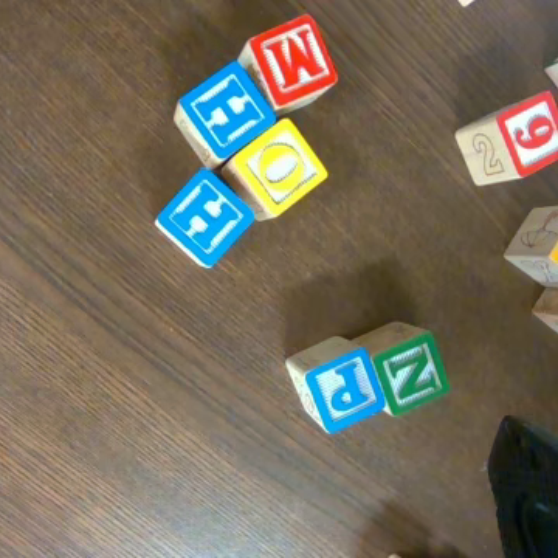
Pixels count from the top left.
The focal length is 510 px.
Question: The blue block at pixel 343,382 is the destination. Which way should the blue-faced cube at pixel 205,219 be pushed: left or right?
Answer: right

Question: For the blue block at pixel 343,382 to reach the blue-faced cube at pixel 205,219, which vertical direction in the image does it need to move?
Answer: up

